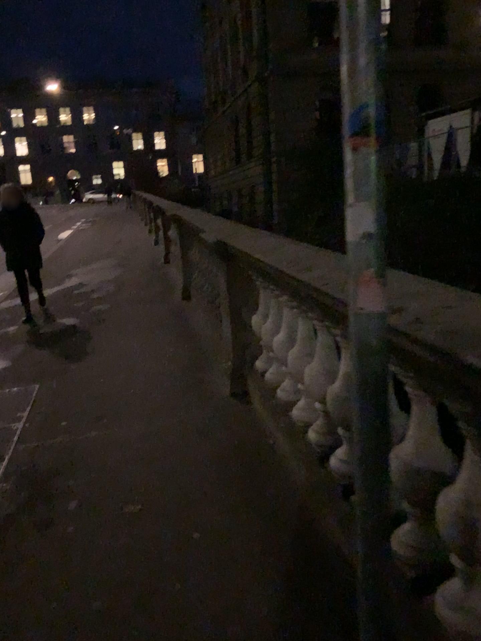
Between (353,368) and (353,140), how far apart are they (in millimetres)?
442

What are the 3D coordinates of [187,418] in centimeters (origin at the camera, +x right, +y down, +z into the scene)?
(-32, 65, 330)

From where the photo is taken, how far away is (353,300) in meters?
1.05

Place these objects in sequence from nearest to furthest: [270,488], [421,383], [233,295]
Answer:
1. [421,383]
2. [270,488]
3. [233,295]

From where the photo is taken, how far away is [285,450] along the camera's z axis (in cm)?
265

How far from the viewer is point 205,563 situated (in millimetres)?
2023

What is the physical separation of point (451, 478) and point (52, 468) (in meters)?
2.14

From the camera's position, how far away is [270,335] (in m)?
2.93

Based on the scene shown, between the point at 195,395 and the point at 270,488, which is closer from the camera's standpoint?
the point at 270,488

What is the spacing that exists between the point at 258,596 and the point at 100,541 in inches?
29.4

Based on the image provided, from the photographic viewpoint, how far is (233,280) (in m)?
3.52

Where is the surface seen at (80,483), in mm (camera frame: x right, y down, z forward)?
(-794, 847, 2652)

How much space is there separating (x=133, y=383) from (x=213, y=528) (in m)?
1.89

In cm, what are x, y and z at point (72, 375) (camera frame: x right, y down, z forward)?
(-133, 49, 423)

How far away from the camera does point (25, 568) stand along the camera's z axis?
6.82ft

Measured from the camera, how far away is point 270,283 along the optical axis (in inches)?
106

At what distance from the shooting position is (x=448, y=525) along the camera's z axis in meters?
1.30

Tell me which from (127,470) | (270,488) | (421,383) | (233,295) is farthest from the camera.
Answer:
(233,295)

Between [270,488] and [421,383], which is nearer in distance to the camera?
[421,383]

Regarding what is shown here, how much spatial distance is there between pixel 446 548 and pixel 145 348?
145 inches

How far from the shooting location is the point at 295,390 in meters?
2.64

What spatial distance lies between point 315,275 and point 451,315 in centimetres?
74
